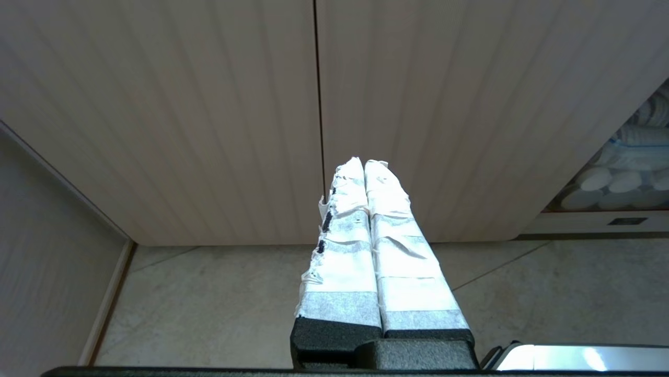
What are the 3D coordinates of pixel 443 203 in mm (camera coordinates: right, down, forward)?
(200, 20, 619)

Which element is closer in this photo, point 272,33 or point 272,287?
point 272,33

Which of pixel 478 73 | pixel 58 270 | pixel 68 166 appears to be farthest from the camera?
pixel 58 270

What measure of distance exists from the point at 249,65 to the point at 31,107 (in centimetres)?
28.7

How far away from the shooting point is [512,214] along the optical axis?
654 millimetres

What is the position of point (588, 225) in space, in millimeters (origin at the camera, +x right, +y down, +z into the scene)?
(563, 72, 741)

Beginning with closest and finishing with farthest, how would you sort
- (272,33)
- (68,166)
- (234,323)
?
(272,33) → (68,166) → (234,323)

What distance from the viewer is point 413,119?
0.44 metres

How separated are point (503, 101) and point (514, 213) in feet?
1.01

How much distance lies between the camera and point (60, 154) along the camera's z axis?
491mm

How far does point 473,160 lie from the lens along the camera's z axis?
1.698 feet

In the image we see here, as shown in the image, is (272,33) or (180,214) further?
(180,214)

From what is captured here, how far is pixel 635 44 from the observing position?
0.36 meters

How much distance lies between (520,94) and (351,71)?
0.693 ft

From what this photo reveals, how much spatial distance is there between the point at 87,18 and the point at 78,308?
1.773 ft

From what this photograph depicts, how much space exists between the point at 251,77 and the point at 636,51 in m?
0.42

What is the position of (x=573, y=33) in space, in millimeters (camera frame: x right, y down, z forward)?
(247, -163, 346)

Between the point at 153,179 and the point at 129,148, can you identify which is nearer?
the point at 129,148

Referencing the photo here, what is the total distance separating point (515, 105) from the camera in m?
0.43

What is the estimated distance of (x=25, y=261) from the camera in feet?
1.71

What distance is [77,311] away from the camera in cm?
62.4

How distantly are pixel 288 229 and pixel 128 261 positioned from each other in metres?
0.38

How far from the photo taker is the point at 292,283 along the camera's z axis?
752 mm
